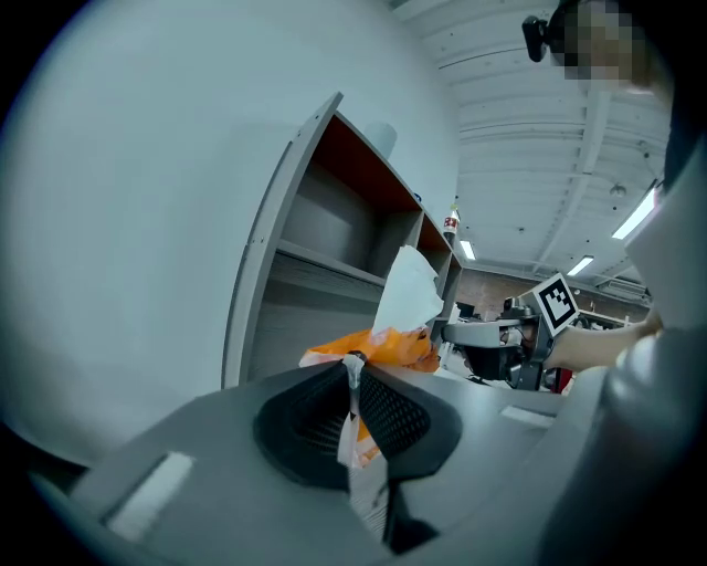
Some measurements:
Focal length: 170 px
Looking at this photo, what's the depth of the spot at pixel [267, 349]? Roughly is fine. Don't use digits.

Thirty-one centimetres

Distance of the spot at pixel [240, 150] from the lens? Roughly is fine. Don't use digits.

Twenty-two centimetres

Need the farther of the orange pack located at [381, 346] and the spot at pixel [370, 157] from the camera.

The spot at pixel [370, 157]

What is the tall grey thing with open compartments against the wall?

A shelf unit

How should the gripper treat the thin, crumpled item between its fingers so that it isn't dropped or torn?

Keep a steady, gentle pinch on it and move slowly, since it looks thin and flimsy.

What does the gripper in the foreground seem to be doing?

It is holding a crumpled piece of packaging in front of a shelf unit.

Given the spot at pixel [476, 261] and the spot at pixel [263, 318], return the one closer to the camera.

The spot at pixel [263, 318]

